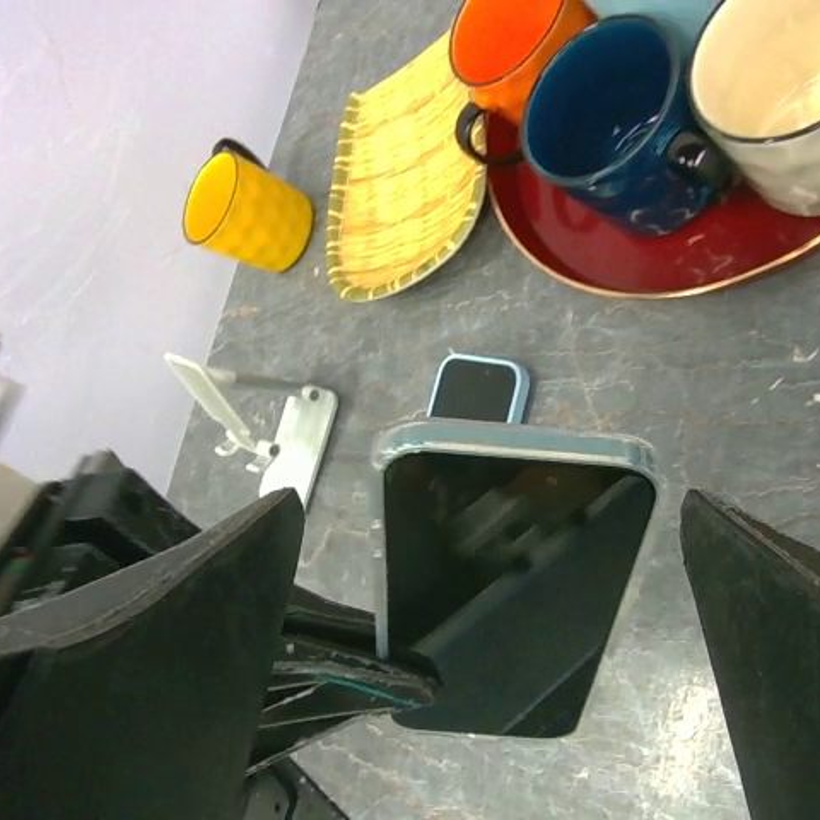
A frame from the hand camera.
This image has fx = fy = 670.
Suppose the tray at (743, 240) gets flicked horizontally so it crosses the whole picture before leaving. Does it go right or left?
left
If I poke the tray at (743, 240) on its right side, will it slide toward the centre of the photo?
yes
